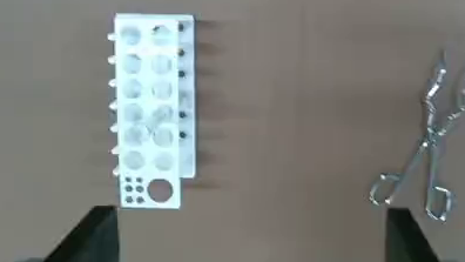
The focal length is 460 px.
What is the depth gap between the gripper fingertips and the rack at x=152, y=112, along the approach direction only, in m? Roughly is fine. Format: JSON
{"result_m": 0.36}
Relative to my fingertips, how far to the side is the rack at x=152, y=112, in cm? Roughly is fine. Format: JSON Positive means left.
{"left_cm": 14}
